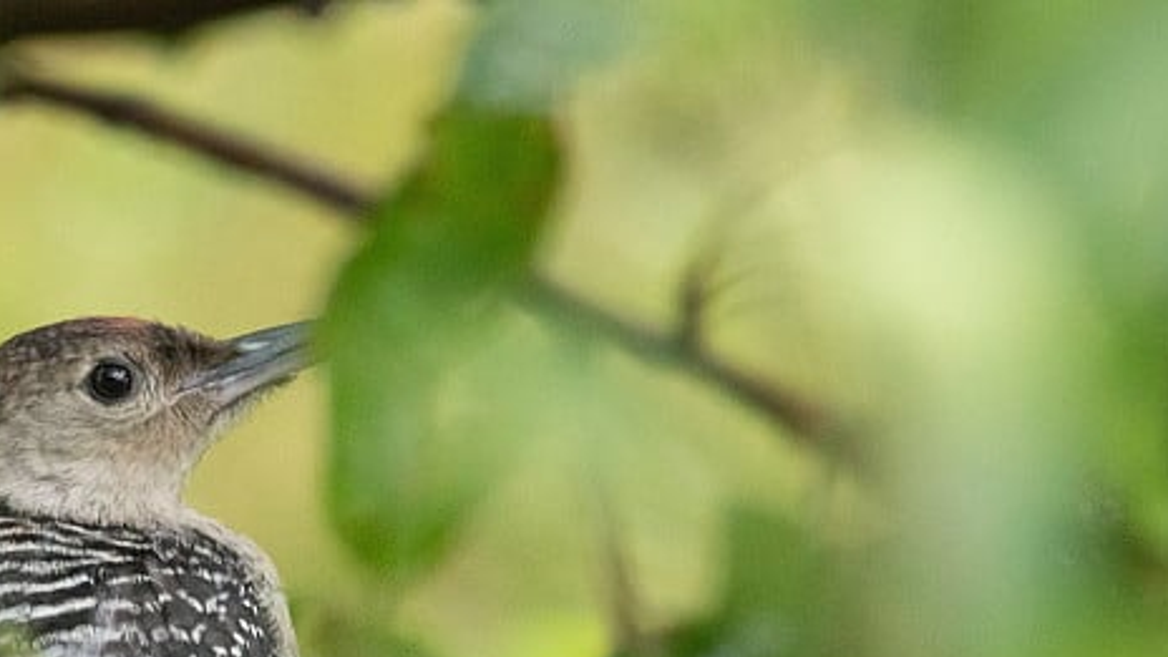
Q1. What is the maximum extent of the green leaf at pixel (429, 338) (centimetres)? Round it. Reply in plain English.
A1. Around 8 cm, longest side.

